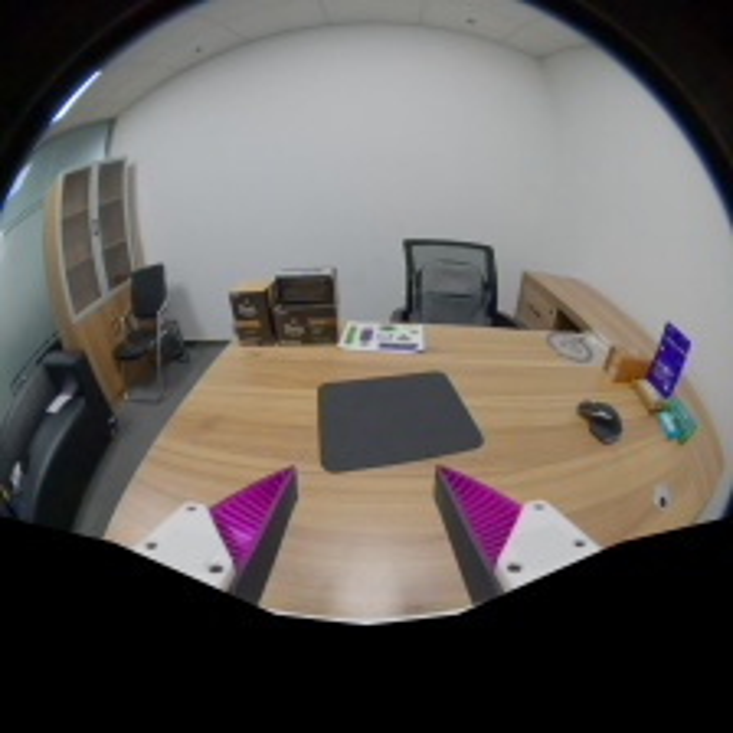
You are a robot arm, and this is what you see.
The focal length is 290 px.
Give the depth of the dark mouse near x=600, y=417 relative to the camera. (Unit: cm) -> 39.6 cm
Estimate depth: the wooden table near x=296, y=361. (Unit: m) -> 0.627 m
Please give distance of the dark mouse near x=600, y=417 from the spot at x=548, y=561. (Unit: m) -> 0.513 m
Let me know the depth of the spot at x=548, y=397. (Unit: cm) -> 50.2 cm
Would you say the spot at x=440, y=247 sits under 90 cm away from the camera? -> nope
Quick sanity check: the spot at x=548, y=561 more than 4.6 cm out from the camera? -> yep
